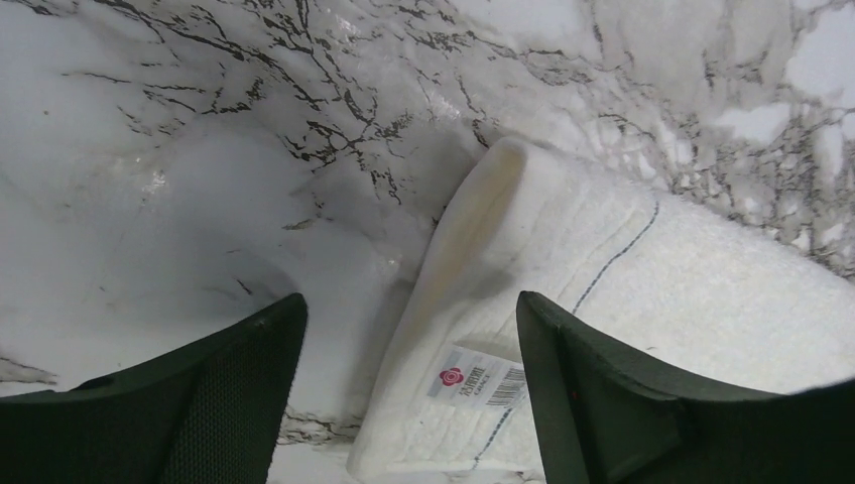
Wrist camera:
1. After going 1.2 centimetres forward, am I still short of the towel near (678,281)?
yes
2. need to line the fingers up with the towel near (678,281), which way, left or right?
right
